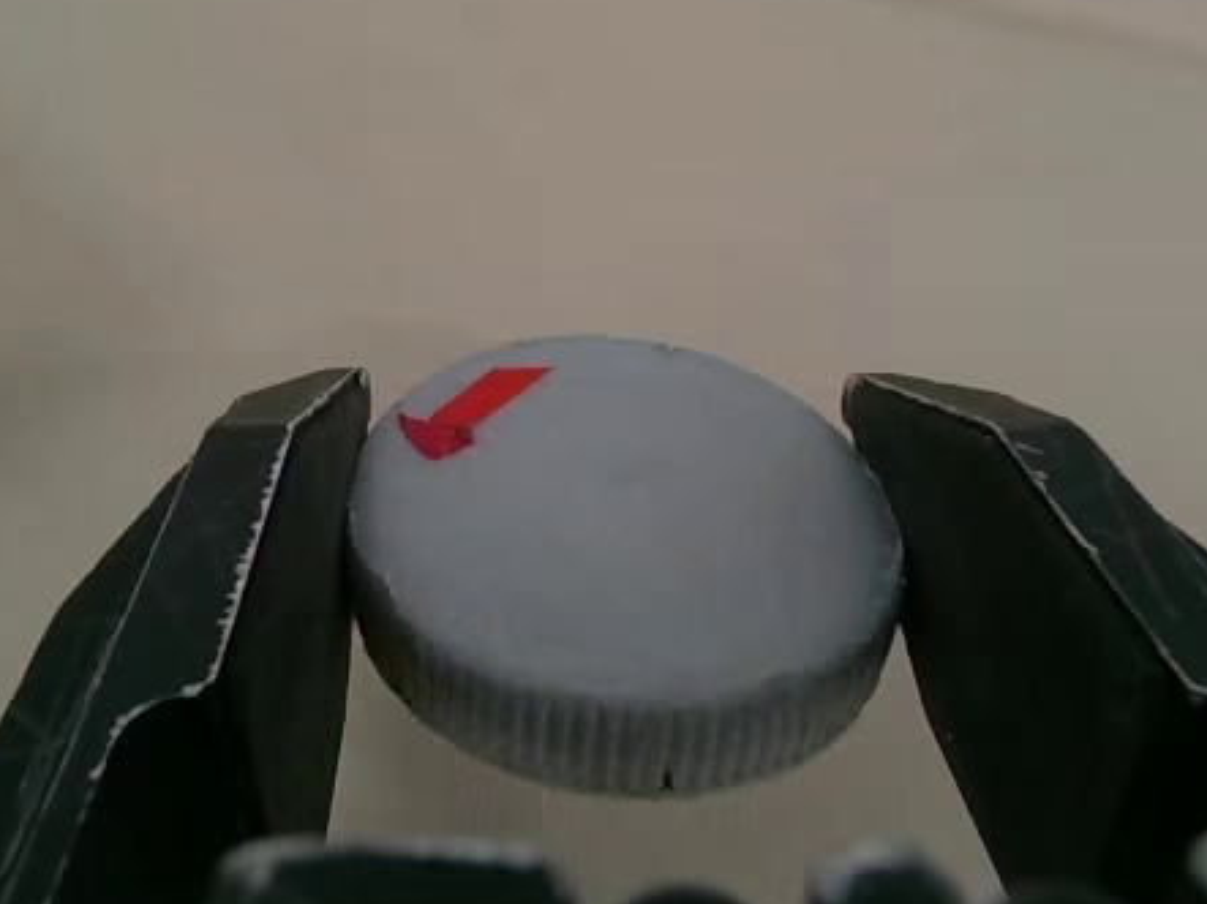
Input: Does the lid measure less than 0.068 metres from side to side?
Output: yes
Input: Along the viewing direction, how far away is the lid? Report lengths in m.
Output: roughly 0.082 metres
